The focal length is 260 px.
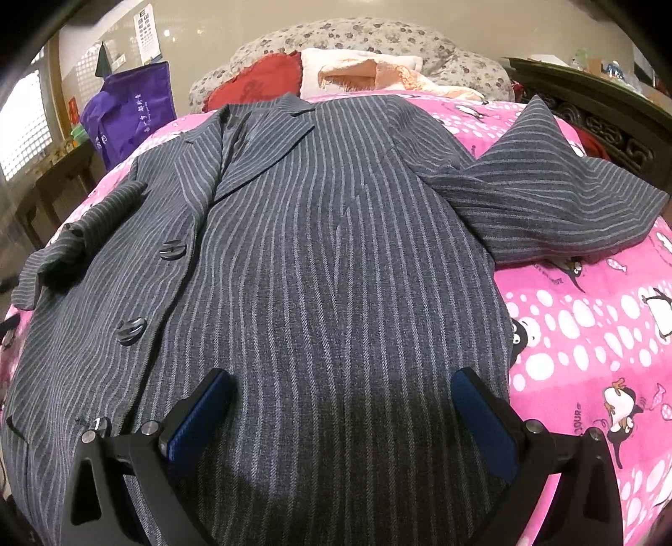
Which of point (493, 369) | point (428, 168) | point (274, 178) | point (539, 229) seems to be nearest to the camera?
point (493, 369)

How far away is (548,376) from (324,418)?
11.8 cm

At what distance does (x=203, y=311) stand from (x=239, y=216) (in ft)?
0.283

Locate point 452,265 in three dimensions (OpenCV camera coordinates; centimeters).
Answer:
(6.2, -1.7, 13.2)

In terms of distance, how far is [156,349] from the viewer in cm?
11.0

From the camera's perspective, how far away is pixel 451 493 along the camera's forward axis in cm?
7.2

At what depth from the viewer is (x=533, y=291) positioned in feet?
0.449

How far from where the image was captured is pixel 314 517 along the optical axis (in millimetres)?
72

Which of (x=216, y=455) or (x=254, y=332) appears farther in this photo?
(x=254, y=332)

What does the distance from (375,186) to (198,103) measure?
3.778ft

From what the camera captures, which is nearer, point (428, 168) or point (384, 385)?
point (384, 385)

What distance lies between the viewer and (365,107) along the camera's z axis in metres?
0.229

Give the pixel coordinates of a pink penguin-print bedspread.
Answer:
(588, 336)

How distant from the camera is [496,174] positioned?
0.462 ft

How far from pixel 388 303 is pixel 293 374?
57 millimetres

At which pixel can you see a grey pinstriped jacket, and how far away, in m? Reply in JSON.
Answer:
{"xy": [336, 261], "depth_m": 0.143}

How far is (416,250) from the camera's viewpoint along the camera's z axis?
140mm

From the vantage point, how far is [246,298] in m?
0.130

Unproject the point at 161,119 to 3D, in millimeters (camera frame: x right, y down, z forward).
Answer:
(-534, -536, 500)
